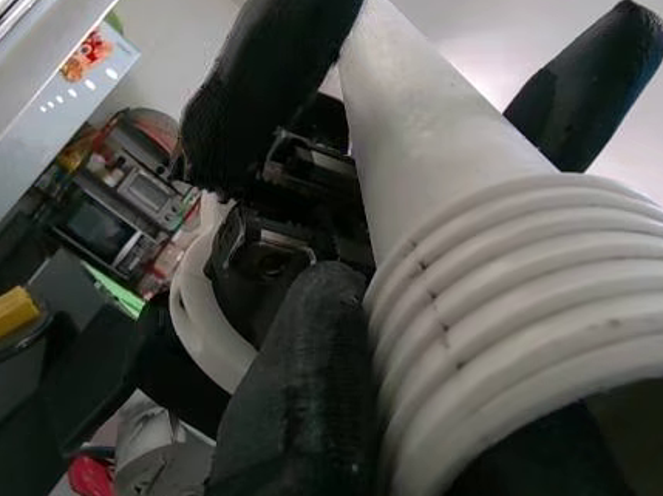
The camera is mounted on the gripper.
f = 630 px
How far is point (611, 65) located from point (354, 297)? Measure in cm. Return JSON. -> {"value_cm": 10.0}
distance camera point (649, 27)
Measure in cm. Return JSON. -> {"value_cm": 13.5}
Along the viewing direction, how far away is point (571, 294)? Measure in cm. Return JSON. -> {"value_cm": 6.3}
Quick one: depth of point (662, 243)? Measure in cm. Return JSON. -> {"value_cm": 6.8}
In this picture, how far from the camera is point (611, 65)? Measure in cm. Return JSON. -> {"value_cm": 14.0}
